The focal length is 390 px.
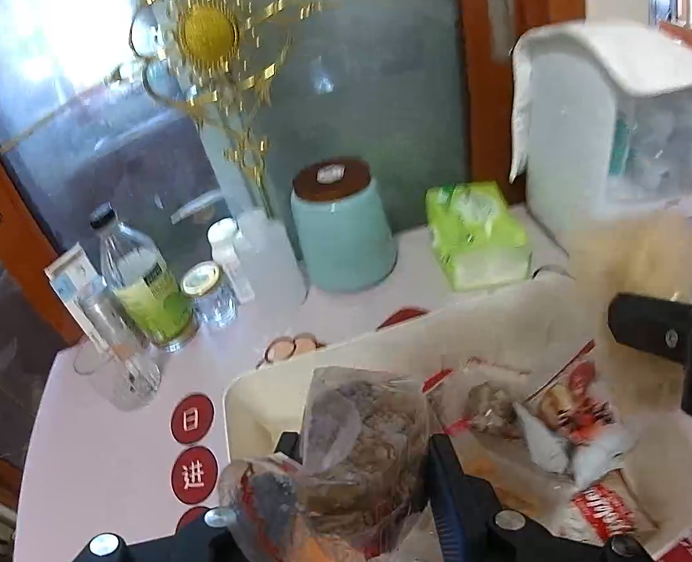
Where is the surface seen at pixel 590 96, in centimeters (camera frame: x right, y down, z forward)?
(23.7, -19.7, 30.8)

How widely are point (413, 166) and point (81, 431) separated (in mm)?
577

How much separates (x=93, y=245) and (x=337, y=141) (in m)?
0.358

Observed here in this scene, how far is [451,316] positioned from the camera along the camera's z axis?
1.044 ft

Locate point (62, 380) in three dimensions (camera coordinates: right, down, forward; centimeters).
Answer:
(-44.1, 13.2, 47.9)

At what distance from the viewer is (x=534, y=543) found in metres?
0.057

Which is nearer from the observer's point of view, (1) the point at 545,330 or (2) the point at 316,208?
(1) the point at 545,330

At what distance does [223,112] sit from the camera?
0.424 m

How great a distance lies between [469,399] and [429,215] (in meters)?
0.254

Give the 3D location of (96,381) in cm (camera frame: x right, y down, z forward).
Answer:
(-30.2, 10.7, 39.3)

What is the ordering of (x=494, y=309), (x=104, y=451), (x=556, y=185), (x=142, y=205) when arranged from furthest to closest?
1. (x=142, y=205)
2. (x=556, y=185)
3. (x=104, y=451)
4. (x=494, y=309)

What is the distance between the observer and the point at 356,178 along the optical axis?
16.52 inches

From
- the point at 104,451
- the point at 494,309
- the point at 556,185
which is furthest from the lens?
the point at 556,185

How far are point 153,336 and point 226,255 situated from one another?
0.136 m

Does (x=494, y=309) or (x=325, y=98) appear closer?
(x=494, y=309)

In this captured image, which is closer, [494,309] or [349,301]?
[494,309]

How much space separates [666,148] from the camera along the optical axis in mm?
340

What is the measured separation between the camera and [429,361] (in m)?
0.346

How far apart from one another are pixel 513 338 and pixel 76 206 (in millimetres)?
550

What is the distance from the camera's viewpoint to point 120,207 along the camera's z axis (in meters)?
0.452

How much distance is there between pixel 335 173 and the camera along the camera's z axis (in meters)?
0.427

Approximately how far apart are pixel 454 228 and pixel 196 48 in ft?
1.187

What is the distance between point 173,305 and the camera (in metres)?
0.441
